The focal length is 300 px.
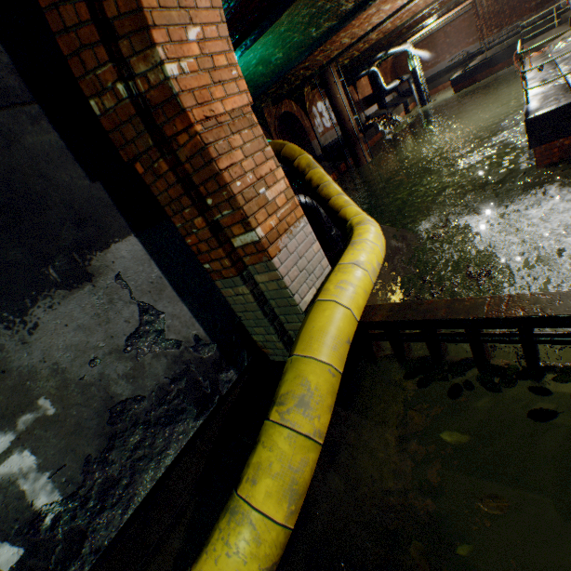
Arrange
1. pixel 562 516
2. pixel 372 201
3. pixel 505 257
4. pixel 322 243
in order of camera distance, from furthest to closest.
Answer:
pixel 372 201 → pixel 322 243 → pixel 505 257 → pixel 562 516

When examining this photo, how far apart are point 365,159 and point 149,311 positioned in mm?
18817

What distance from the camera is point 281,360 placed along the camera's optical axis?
9.68 feet

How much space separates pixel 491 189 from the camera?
16.3 meters

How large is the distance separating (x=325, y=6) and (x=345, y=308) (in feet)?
32.8

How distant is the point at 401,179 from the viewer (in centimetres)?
2547

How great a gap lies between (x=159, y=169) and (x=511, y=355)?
3157mm

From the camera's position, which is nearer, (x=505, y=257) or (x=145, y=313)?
(x=145, y=313)

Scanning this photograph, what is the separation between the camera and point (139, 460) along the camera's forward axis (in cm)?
215

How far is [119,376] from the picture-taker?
2112mm

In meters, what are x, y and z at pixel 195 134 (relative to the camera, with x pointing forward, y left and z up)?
(2.01, 0.61, 1.03)

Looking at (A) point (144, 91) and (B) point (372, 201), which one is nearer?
(A) point (144, 91)

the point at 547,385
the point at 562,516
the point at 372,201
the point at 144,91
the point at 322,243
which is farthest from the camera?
the point at 372,201

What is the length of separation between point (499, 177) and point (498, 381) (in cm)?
1955

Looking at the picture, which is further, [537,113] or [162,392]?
[537,113]

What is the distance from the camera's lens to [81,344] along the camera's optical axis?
6.43 feet

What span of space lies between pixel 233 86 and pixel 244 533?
2.92m

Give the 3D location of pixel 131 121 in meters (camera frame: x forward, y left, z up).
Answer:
(2.00, 1.04, 1.11)

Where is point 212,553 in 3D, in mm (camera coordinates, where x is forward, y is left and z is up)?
(1624, 399, -1464)

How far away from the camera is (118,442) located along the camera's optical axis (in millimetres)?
2065

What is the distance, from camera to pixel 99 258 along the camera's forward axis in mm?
2082

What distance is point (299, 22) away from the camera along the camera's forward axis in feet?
28.1

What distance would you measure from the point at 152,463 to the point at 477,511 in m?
2.17
